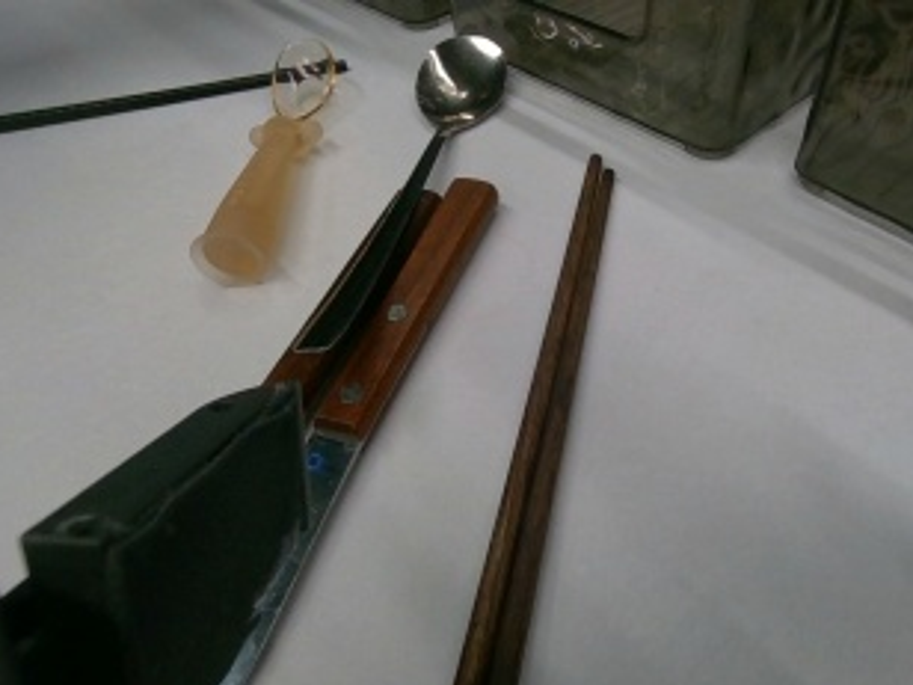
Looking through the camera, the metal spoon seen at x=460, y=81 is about 25 cm away.
